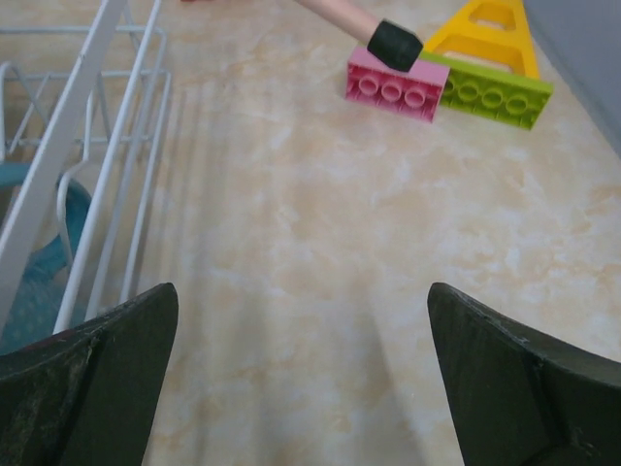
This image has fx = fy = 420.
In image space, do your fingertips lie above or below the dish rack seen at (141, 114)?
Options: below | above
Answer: below
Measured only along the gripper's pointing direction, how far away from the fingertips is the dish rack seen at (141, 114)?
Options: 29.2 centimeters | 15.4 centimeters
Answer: 15.4 centimeters
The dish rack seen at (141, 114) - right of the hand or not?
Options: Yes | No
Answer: No
